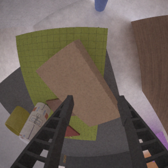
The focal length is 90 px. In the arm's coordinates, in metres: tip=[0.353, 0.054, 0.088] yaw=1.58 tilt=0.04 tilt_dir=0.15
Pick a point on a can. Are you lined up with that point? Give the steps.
Can: pixel (35, 122)
Going straight down, the gripper lands at: (95, 88)
Error right in the picture: about -0.156 m
Error up in the picture: about -0.095 m
Picture right, in the arm's axes = (cos(yaw), sin(yaw)) = (cos(1.58), sin(1.58)) = (-0.009, 1.000)
Picture up, in the arm's axes = (-sin(yaw), cos(yaw)) = (-1.000, -0.009)
Move = error right * picture right + error up * picture up = -0.156 * (-0.009, 1.000) + (-0.095) * (-1.000, -0.009) = (0.096, -0.155) m
Target = tip + move = (0.353, 0.054) + (0.096, -0.155) = (0.449, -0.101) m
Length of the move = sqrt(0.096^2 + (-0.155)^2) = 0.182 m
Lined up (within 0.02 m)? 0.182 >= 0.02, so no
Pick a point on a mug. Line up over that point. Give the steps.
Mug: pixel (17, 120)
Going straight down, the gripper lands at: (95, 88)
Error right in the picture: about -0.288 m
Error up in the picture: about -0.151 m
Picture right, in the arm's axes = (cos(yaw), sin(yaw)) = (cos(1.58), sin(1.58)) = (-0.009, 1.000)
Picture up, in the arm's axes = (-sin(yaw), cos(yaw)) = (-1.000, -0.009)
Move = error right * picture right + error up * picture up = -0.288 * (-0.009, 1.000) + (-0.151) * (-1.000, -0.009) = (0.154, -0.287) m
Target = tip + move = (0.353, 0.054) + (0.154, -0.287) = (0.507, -0.233) m
Length of the move = sqrt(0.154^2 + (-0.287)^2) = 0.326 m
Already lined up (within 0.02 m)? 0.326 >= 0.02, so no
